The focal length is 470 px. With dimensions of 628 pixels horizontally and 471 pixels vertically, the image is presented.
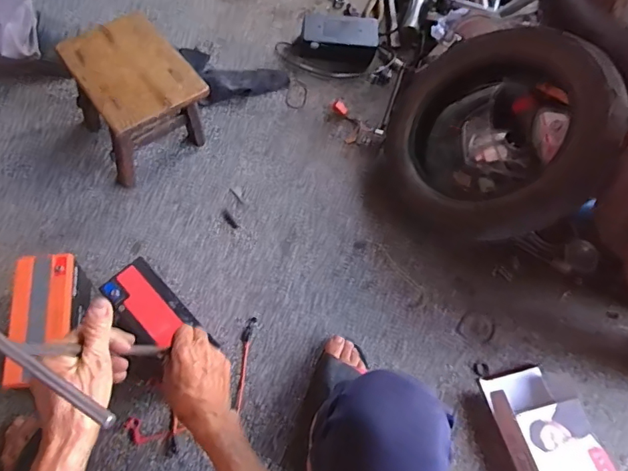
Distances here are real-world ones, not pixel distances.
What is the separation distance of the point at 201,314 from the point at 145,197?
25.3 centimetres

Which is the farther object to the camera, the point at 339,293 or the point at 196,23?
the point at 196,23

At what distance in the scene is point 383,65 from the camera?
3.594 ft

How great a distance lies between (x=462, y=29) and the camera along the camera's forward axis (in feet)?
3.580

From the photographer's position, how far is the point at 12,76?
37.16 inches

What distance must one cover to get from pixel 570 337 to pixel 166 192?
0.790 meters

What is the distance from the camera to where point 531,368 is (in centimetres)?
88.6

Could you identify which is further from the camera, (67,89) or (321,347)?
(67,89)

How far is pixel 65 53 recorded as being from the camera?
747 mm

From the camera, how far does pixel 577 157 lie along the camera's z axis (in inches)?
30.38

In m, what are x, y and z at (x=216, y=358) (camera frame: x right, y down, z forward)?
(-0.116, 0.142, 0.540)

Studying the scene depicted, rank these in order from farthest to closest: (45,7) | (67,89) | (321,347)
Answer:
(45,7) > (67,89) > (321,347)

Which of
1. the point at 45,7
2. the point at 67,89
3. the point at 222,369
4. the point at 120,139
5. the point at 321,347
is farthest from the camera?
the point at 45,7

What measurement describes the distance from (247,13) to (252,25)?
0.038 meters

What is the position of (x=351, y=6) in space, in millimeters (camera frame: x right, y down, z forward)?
(84, -566, 1175)

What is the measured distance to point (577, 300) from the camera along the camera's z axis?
0.964m

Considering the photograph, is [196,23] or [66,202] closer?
[66,202]

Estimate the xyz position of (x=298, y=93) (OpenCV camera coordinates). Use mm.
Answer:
(-40, -311, 1035)

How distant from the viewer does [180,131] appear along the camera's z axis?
94.1 centimetres

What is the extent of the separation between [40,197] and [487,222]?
818 millimetres

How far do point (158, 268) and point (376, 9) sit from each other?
824mm

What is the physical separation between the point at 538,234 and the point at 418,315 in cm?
30.2

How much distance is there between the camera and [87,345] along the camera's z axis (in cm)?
38.0
